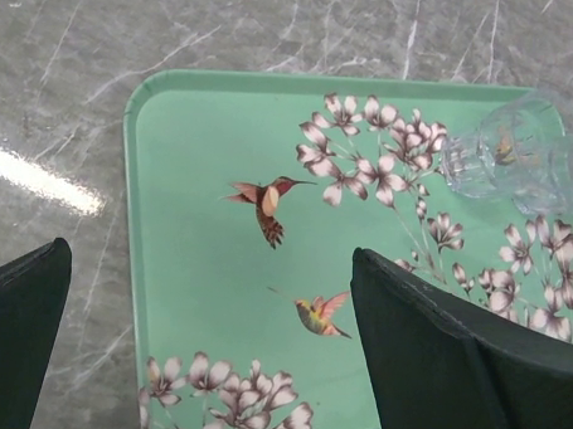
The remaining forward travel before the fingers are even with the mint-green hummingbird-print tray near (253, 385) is 5 cm.
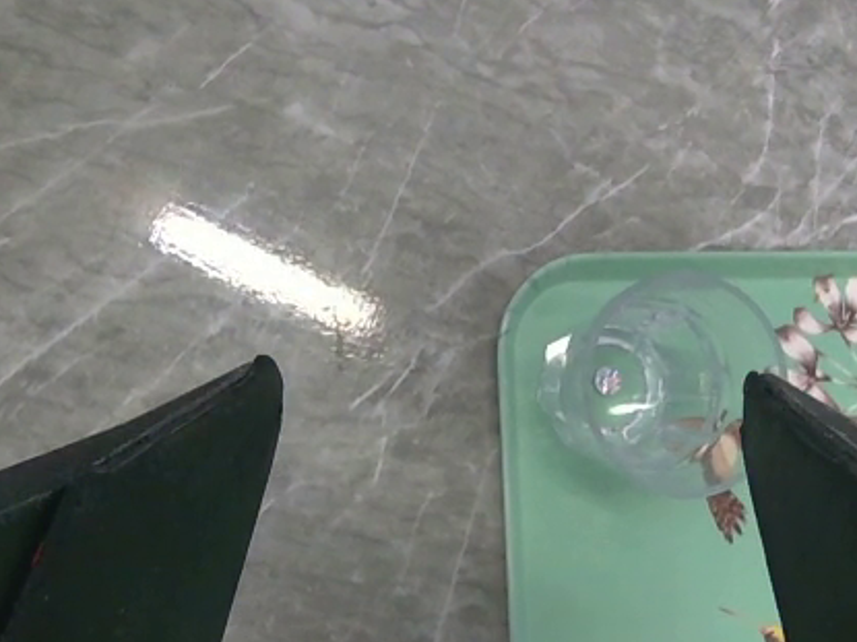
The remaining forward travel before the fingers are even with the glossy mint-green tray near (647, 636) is 3 cm.
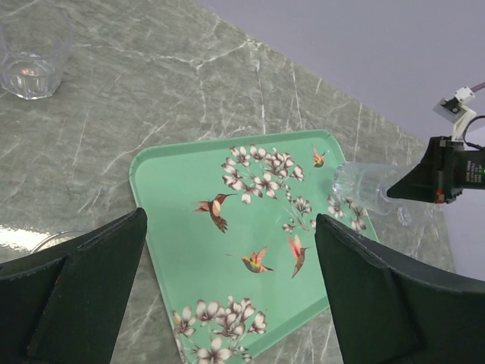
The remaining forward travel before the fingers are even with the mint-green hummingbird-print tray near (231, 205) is 18 cm.
